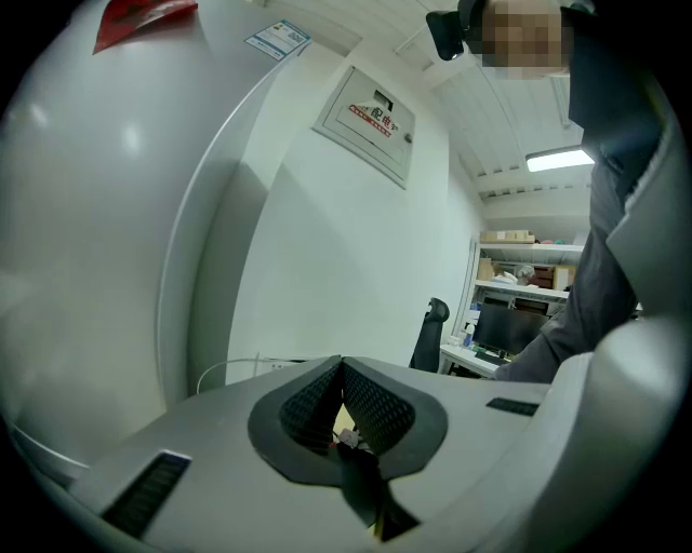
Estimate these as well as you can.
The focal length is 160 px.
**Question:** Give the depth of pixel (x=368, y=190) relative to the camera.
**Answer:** about 23.7 in

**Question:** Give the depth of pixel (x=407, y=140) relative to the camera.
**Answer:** about 27.0 in

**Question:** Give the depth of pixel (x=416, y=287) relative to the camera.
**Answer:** about 31.8 in

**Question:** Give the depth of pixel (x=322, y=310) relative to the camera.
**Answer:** about 22.2 in

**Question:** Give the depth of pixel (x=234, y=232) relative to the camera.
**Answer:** about 21.9 in

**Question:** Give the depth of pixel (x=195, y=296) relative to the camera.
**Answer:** about 19.9 in

